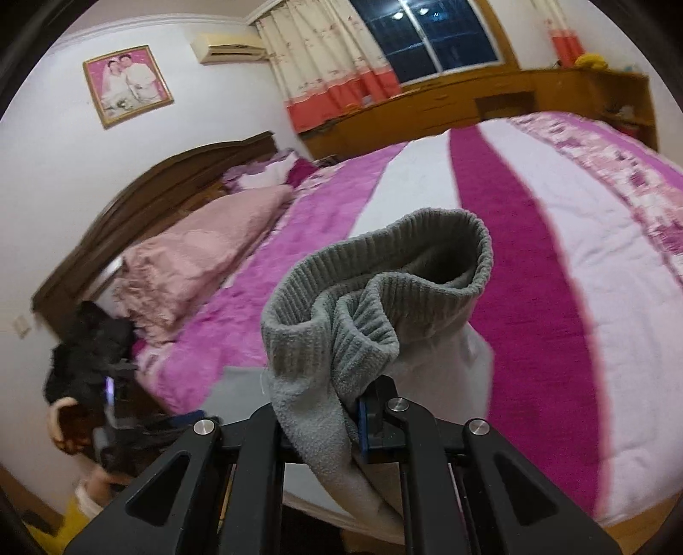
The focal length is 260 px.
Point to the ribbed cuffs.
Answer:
(427, 247)

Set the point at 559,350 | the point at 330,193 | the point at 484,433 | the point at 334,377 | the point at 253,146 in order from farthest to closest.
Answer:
the point at 253,146, the point at 330,193, the point at 559,350, the point at 334,377, the point at 484,433

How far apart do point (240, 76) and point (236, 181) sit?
4.220 ft

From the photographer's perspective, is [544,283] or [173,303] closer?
[544,283]

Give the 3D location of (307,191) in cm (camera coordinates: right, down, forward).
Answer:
(-17.4, -48.6, 128.3)

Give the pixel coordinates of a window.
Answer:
(431, 38)

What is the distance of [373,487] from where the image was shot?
8.2 cm

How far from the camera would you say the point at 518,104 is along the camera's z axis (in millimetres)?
1468

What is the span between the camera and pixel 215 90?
146.8 cm

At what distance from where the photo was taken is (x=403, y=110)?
188.4 centimetres

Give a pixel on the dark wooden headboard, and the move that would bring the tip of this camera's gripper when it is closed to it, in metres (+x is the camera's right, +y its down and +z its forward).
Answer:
[170,192], offset (-0.988, -0.577, 1.084)

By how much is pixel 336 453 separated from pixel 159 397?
25.64 inches

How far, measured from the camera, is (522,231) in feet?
1.209

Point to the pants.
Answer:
(363, 299)

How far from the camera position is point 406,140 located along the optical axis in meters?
2.039

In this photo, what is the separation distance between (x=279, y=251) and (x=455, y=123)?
1.989m

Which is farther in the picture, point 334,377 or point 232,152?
point 232,152

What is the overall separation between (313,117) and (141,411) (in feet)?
8.811

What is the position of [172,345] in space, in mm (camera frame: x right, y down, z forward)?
(-467, 165, 605)

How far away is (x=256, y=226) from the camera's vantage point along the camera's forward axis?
971 mm

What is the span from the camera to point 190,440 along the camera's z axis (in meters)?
0.061
